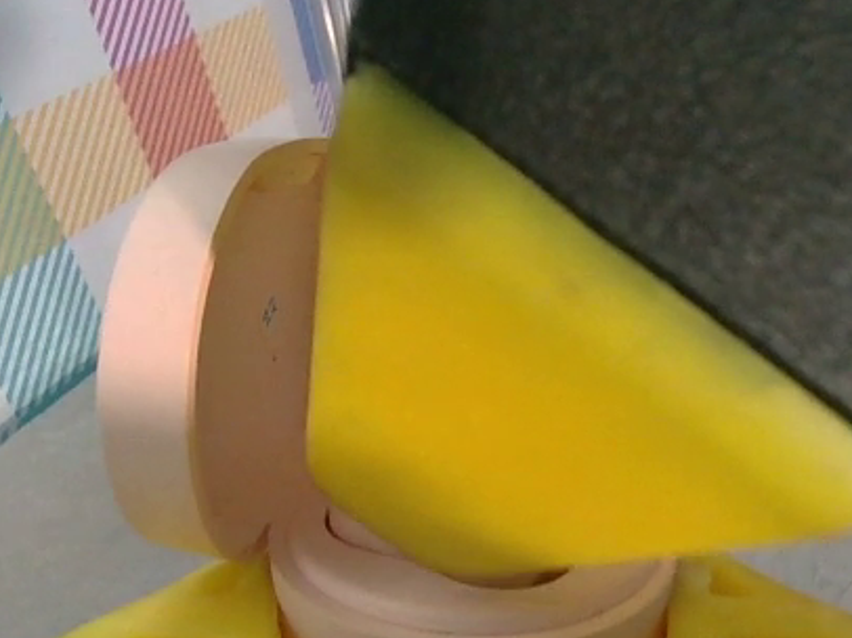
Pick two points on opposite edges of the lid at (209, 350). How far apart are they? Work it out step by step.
Real span ≈ 3.6 cm
Endpoints: (206, 552), (213, 145)
Span in pixels = √((213 − 206)² + (552 − 145)²) = 407 px
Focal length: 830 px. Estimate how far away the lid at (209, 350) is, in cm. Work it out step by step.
Depth = focal length × real span / span in pixels = 830 × 3.6 / 407 = 7.3 cm
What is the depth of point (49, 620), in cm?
38.5
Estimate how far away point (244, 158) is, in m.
0.07
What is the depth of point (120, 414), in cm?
6.3
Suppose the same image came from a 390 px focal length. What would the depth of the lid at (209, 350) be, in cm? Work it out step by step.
Depth = focal length × real span / span in pixels = 390 × 3.6 / 407 = 3.4 cm
